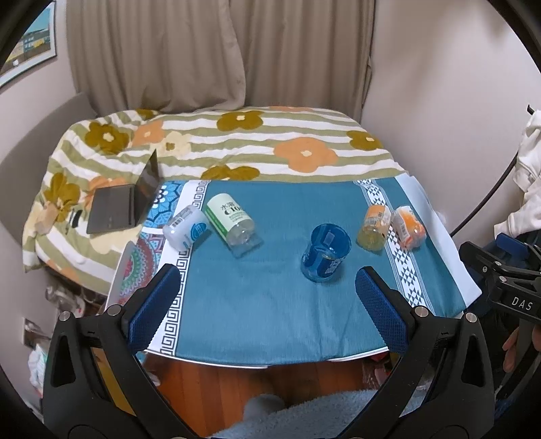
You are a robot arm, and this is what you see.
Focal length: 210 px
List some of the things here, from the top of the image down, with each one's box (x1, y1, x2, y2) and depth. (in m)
beige curtain: [230, 0, 375, 121], 1.133 m
floral striped blanket: [23, 107, 404, 294], 0.970 m
black laptop: [87, 150, 161, 234], 0.664 m
clear plastic bottle: [204, 193, 261, 257], 0.348 m
clear plastic bottle: [357, 205, 391, 252], 0.356 m
clear plastic bottle: [163, 205, 209, 252], 0.340 m
clear plastic bottle: [391, 206, 426, 251], 0.352 m
blue plastic cup: [301, 224, 351, 282], 0.351 m

